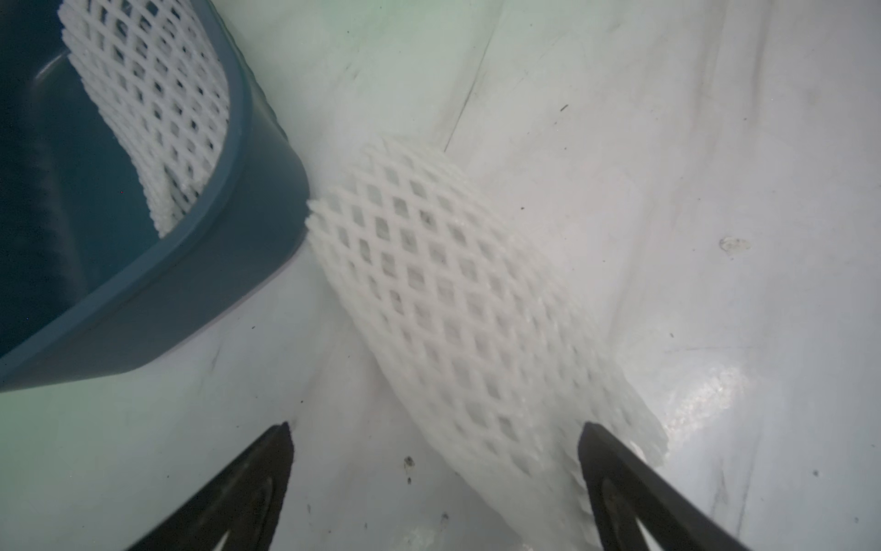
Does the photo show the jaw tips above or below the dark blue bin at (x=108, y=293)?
The jaw tips appear below the dark blue bin at (x=108, y=293) in the photo.
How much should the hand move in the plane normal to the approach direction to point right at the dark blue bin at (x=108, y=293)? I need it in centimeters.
Shift 9 centimeters left and 4 centimeters up.
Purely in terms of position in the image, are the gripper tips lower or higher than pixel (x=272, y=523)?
In the image, the gripper tips appear higher than pixel (x=272, y=523).
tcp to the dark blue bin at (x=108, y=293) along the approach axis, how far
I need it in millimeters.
About 14 millimeters, forward only.
